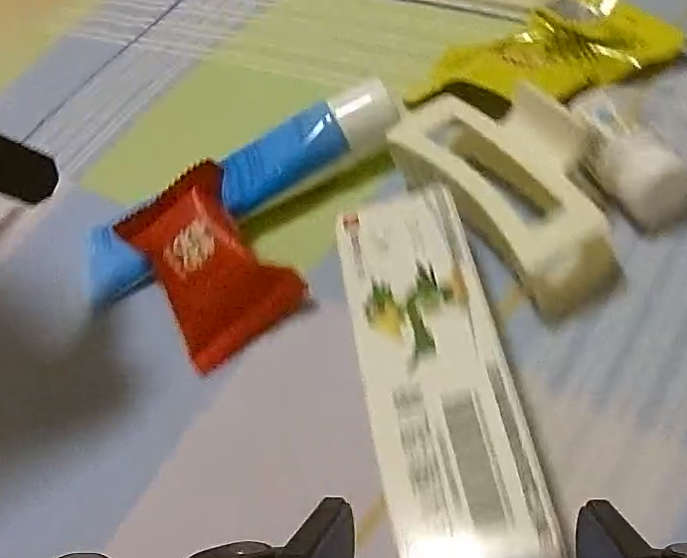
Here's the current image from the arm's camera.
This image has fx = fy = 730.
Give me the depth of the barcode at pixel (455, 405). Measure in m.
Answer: 0.187
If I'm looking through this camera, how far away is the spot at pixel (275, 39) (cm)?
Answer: 37.5
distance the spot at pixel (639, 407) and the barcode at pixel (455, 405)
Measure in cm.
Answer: 5.7
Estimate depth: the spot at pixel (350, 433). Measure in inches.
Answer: 8.7
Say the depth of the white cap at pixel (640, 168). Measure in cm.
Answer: 22.6
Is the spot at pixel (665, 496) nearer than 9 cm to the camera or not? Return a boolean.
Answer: false
